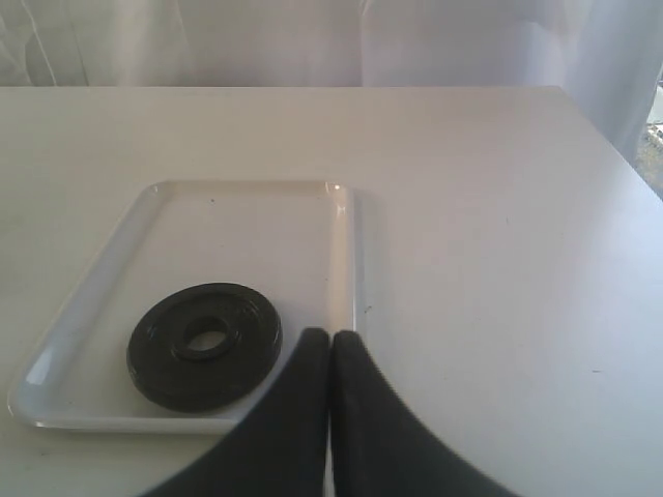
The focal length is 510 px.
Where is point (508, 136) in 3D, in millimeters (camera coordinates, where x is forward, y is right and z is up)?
(562, 194, 99)

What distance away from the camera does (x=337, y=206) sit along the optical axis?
0.46 meters

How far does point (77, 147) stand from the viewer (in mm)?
573

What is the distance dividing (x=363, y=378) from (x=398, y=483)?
24 millimetres

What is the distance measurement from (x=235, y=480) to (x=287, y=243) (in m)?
0.36

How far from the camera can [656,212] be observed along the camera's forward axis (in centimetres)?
43.9

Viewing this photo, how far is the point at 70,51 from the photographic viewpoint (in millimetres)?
698

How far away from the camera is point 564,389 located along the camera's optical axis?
0.30m

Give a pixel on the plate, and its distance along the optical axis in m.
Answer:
(204,345), 0.333 m

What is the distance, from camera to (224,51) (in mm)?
687

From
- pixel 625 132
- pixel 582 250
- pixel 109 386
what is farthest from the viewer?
pixel 625 132

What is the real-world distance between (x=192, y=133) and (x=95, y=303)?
0.916ft

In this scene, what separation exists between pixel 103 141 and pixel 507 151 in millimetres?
446

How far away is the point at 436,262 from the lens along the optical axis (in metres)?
0.40

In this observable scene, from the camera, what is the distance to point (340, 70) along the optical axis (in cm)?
69.4

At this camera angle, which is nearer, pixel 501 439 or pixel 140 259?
pixel 501 439

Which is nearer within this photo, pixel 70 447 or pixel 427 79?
pixel 70 447

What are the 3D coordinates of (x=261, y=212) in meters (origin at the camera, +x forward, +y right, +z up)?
(0.456, -0.062, 0.012)
